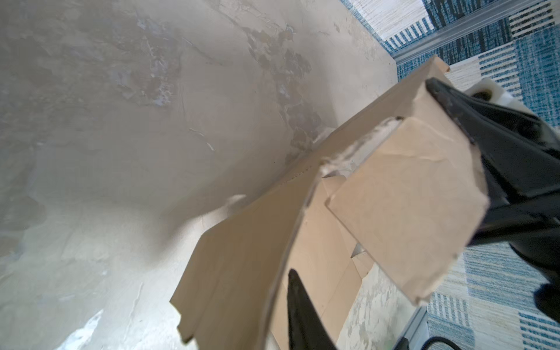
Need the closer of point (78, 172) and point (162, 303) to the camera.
Point (78, 172).

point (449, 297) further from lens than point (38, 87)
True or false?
True.

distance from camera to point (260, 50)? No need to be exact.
258 mm.

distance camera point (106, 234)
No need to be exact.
142 mm.

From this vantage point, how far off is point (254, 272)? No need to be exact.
80 mm.

